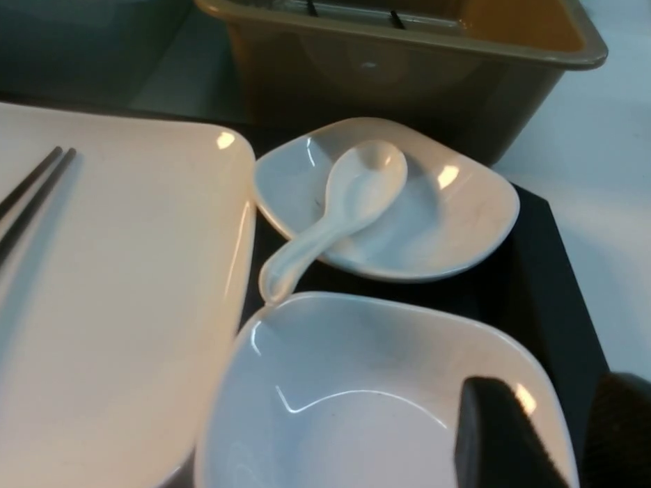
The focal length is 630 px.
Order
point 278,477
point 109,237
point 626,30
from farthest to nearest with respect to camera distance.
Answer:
1. point 626,30
2. point 109,237
3. point 278,477

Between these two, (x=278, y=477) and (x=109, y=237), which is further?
(x=109, y=237)

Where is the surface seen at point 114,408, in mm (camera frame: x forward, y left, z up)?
(248, 83, -65)

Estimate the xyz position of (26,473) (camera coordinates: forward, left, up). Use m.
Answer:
(0.224, 0.107, -0.082)

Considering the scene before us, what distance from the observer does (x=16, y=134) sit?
0.371 metres

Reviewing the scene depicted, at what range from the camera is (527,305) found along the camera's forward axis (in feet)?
0.959

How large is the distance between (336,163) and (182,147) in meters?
0.094

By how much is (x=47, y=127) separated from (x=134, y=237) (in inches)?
4.24

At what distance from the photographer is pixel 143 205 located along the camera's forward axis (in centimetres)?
34.2

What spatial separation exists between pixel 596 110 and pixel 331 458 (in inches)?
15.17

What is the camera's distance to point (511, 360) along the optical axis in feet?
0.815

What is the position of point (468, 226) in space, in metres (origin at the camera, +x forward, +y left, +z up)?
(0.331, -0.075, 0.009)

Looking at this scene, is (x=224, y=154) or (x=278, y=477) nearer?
(x=278, y=477)

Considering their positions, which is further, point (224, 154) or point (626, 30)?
point (626, 30)

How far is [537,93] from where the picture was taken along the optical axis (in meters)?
0.365

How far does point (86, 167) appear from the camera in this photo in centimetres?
36.0

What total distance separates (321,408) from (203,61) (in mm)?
327

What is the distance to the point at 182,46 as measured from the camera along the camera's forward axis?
1.666 feet

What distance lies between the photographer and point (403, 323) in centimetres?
26.4

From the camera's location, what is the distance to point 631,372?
304 millimetres

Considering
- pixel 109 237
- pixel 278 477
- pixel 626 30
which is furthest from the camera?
pixel 626 30

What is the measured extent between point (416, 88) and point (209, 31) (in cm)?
24.5

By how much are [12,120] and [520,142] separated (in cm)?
33.3
